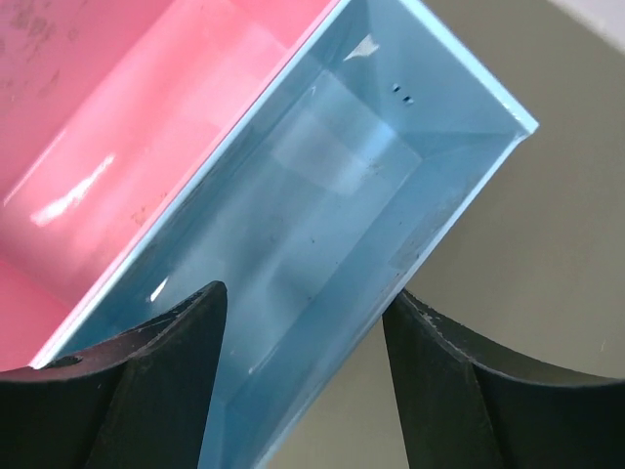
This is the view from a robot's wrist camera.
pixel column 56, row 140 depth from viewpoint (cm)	17.3
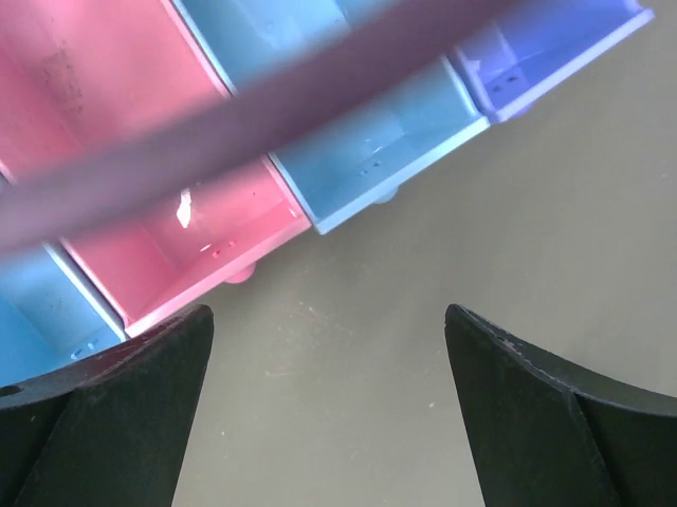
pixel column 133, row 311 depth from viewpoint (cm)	14.7
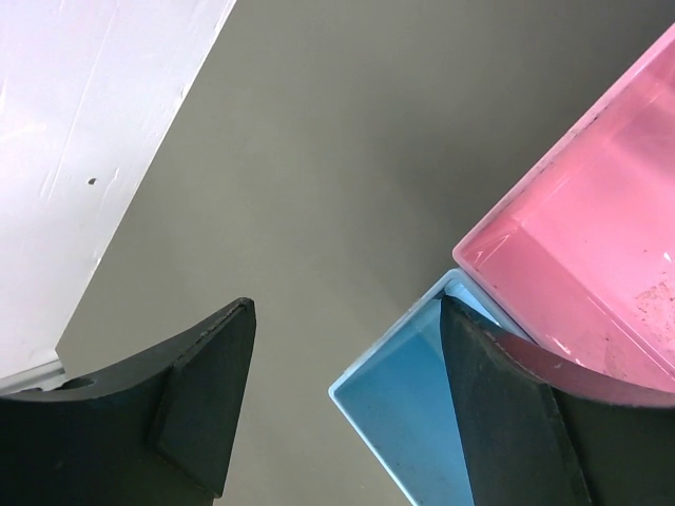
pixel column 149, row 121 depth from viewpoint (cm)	27.9
